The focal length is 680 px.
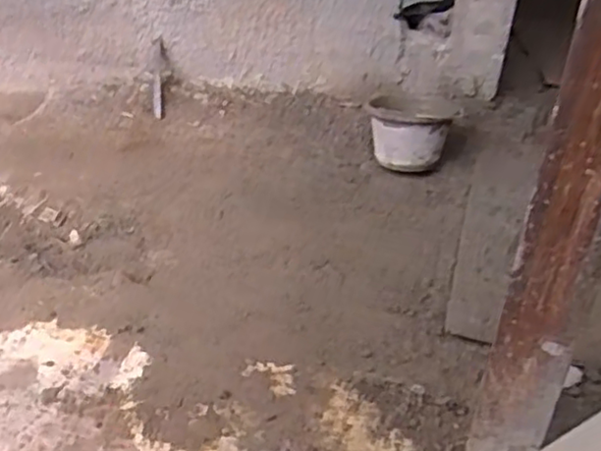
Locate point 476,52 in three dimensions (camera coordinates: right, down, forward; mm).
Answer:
(442, -439, 1783)

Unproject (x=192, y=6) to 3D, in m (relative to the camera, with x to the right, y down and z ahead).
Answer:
(-0.311, -0.627, 1.923)

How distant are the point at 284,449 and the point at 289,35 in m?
1.173

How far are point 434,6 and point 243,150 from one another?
60.2 cm

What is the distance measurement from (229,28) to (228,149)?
0.379 m

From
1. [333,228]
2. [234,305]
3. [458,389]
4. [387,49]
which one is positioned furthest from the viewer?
[387,49]

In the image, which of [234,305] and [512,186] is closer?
[234,305]

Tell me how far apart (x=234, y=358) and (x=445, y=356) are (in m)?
0.389

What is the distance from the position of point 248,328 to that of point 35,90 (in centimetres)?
123.6

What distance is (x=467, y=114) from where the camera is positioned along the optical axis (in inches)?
72.67

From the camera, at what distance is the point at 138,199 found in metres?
1.677

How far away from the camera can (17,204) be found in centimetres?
168.1

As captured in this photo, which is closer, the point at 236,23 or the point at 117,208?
the point at 117,208

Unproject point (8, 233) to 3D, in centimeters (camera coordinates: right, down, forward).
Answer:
(-71.3, 1.9, 158.4)

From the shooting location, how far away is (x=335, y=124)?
1.884 metres

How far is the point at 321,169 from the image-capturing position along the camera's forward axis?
1.712 meters

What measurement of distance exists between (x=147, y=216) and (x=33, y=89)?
2.532 feet

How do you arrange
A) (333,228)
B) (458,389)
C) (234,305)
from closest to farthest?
1. (458,389)
2. (234,305)
3. (333,228)

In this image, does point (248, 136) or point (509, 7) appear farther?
point (248, 136)

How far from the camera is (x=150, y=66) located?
2.015 m

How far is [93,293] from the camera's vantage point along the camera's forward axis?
1393 mm

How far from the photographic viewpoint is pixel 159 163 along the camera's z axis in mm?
1801

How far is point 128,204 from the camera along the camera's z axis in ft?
5.482
